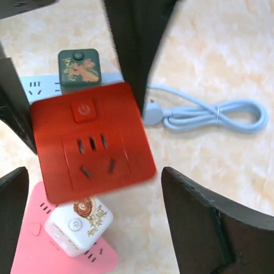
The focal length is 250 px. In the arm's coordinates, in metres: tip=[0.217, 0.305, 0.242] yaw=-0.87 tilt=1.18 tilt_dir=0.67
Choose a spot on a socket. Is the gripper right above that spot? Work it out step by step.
Socket: pixel (91, 140)
Where the gripper would land: (95, 172)
Error right in the picture ≈ -0.003 m
Error up in the picture ≈ 0.015 m
Picture right, in the arm's axes = (cos(yaw), sin(yaw)) = (cos(-0.87), sin(-0.87)) = (0.645, -0.764)
Picture up, in the arm's axes = (-sin(yaw), cos(yaw)) = (0.764, 0.645)
Move = error right * picture right + error up * picture up = -0.003 * (0.645, -0.764) + 0.015 * (0.764, 0.645) = (0.010, 0.012) m
Goal = tip + move = (0.217, 0.305) + (0.010, 0.012) = (0.227, 0.317) m
Length of the move = sqrt(0.010^2 + 0.012^2) = 0.016 m
Lined up (within 0.02 m)? 0.016 < 0.02, so yes
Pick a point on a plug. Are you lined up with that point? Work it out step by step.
Plug: pixel (152, 112)
Where the gripper would land: (95, 172)
Error right in the picture ≈ 0.100 m
Error up in the picture ≈ 0.131 m
Picture right, in the arm's axes = (cos(yaw), sin(yaw)) = (cos(-0.87), sin(-0.87)) = (0.645, -0.764)
Picture up, in the arm's axes = (-sin(yaw), cos(yaw)) = (0.764, 0.645)
Move = error right * picture right + error up * picture up = 0.100 * (0.645, -0.764) + 0.131 * (0.764, 0.645) = (0.165, 0.008) m
Goal = tip + move = (0.217, 0.305) + (0.165, 0.008) = (0.382, 0.313) m
Length of the move = sqrt(0.165^2 + 0.008^2) = 0.165 m
Lined up (within 0.02 m)? 0.165 >= 0.02, so no
